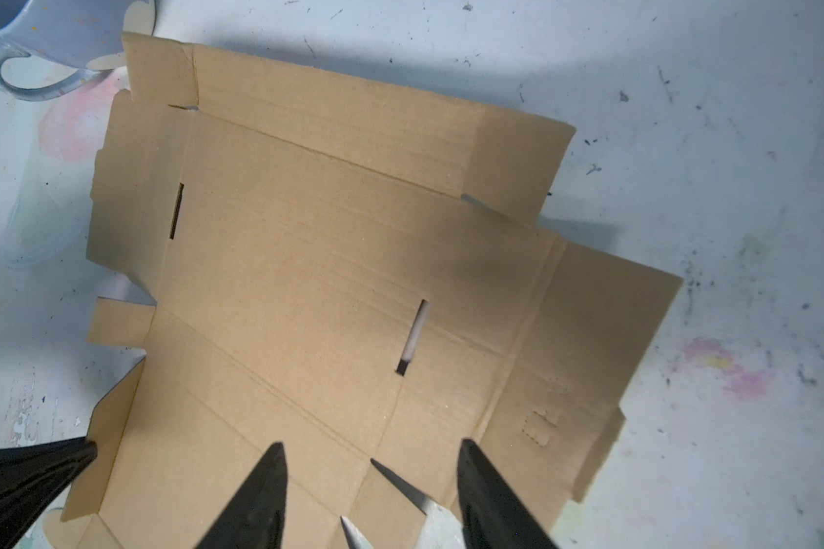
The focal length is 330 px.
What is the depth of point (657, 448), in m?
0.141
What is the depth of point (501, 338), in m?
0.153
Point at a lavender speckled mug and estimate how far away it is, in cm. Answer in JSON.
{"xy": [58, 10], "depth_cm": 22.0}
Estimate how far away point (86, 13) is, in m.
0.230
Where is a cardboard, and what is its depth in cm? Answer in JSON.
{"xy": [283, 214], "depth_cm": 20.4}
